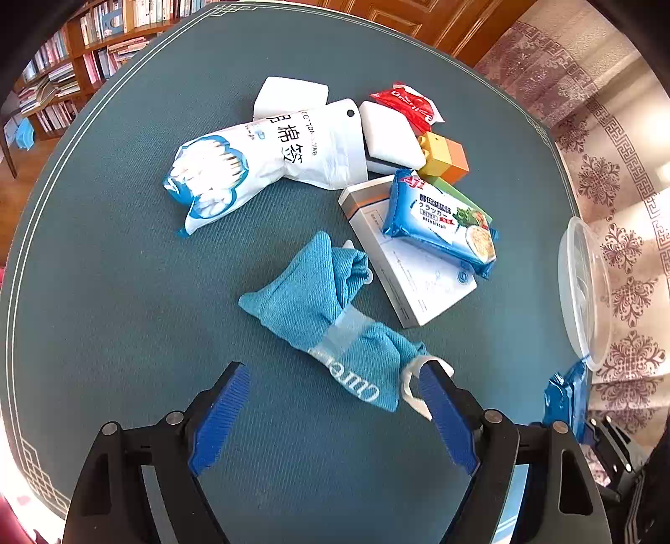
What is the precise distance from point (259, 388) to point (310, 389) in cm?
3.0

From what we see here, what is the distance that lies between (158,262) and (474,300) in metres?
0.232

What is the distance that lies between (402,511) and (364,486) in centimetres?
5.1

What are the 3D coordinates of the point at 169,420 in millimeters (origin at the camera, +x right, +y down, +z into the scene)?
(-55, 42, 64)

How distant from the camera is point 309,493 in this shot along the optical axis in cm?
13.3

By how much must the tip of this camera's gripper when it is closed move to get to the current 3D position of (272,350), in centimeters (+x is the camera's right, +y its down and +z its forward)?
(-3.7, -0.2, 1.2)

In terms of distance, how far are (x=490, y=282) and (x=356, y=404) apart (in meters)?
0.155

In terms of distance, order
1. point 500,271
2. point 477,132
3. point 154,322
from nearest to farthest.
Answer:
point 154,322 → point 500,271 → point 477,132

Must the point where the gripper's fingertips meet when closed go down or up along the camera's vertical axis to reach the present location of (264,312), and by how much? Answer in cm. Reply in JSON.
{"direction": "up", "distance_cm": 2.5}

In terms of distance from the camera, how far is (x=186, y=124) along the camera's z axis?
0.147 meters

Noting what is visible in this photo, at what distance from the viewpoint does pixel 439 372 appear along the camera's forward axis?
3.70 inches

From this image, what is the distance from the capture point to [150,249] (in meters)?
0.129

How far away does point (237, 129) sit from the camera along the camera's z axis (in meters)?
0.127

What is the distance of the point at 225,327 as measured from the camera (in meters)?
0.137

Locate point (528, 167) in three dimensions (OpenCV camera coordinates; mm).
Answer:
(285, -189, 272)

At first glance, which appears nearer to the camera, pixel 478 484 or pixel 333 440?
pixel 478 484

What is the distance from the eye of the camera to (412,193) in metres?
0.144

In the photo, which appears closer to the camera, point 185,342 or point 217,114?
point 185,342

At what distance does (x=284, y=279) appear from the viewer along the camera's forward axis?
5.26 inches

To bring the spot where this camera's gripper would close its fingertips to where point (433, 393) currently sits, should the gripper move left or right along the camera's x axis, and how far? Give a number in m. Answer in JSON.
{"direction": "right", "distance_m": 0.038}

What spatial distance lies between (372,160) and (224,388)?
0.537 feet

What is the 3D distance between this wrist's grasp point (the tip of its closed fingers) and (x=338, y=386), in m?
0.029

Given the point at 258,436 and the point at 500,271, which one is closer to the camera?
the point at 258,436

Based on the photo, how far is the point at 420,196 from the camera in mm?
146

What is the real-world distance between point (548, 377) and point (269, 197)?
33.7cm

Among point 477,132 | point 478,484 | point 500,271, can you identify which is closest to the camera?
point 478,484

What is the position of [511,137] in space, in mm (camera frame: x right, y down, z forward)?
(273, -245, 278)
